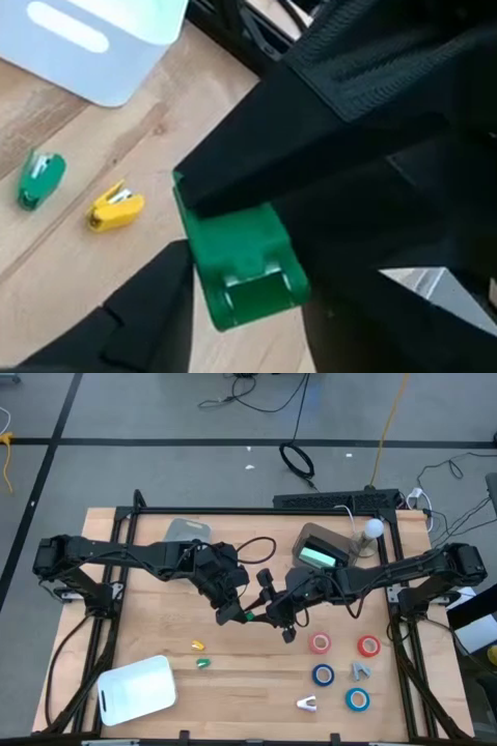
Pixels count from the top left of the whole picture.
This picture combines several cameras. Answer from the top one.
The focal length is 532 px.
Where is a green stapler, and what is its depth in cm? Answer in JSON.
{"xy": [239, 265], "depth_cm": 9.1}
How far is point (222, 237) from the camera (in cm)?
9.6
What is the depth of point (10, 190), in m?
0.34
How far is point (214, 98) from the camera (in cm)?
48.8
